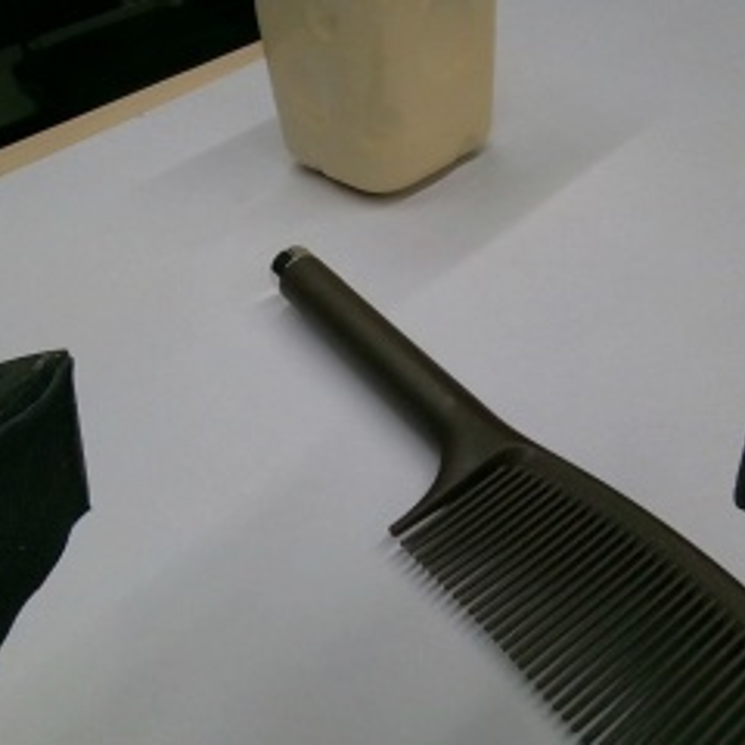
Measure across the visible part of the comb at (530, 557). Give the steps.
Physical size ≈ 4.7 cm
Edge pixels: (477, 624), (593, 479)
Size in pixels = √((593 - 477)² + (624 - 479)²) = 186 px
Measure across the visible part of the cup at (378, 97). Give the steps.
Physical size ≈ 9.8 cm
Edge pixels: (274, 97), (492, 97)
Size in pixels = 492 - 274 = 218 px
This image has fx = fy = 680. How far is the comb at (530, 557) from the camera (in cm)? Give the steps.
Distance from the camera = focal length · physical size / size in pixels = 680 · 4.7 / 186 = 17.2 cm
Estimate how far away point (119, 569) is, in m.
0.179
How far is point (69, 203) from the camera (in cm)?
33.9
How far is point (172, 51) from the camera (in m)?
1.215
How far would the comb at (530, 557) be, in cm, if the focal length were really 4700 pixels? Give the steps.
Distance from the camera = focal length · physical size / size in pixels = 4700 · 4.7 / 186 = 118.8 cm
